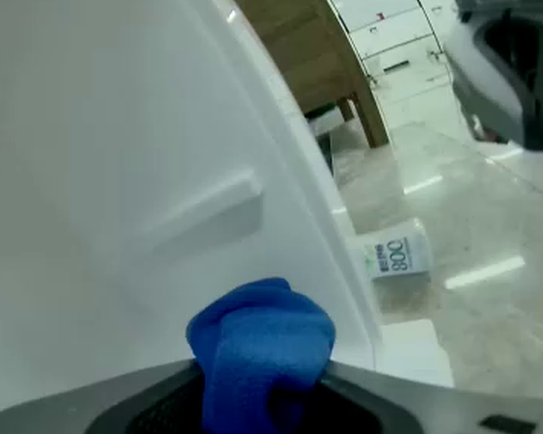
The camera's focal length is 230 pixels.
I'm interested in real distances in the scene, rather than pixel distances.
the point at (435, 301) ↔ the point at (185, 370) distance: 25 centimetres
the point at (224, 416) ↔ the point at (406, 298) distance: 24 centimetres
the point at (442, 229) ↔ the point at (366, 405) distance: 33 centimetres
